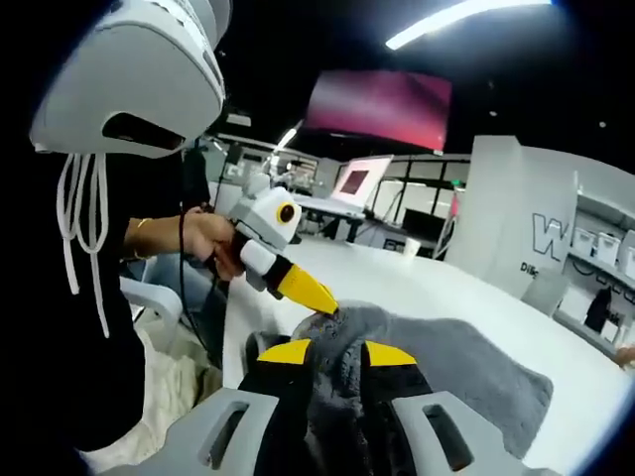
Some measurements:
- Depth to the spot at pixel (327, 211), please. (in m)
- I'd say 0.726 metres.
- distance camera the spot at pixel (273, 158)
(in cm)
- It's about 522.3 centimetres away.
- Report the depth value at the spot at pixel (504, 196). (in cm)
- About 192.2 centimetres.
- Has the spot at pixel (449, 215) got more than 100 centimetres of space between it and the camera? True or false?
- True.
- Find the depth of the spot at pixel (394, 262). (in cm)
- Looks like 79.0 centimetres.
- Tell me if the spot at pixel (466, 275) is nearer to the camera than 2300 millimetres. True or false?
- True.
